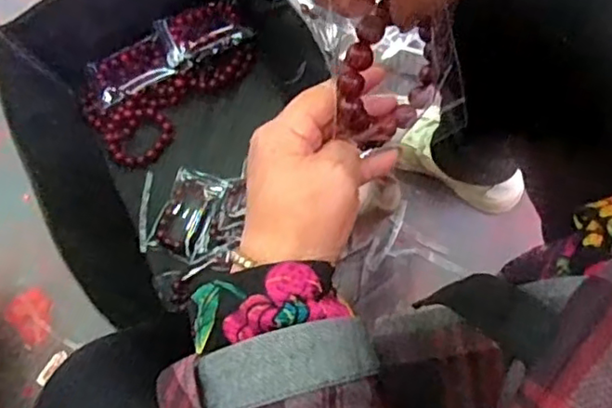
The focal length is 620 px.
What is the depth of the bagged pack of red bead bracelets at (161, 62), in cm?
85.4
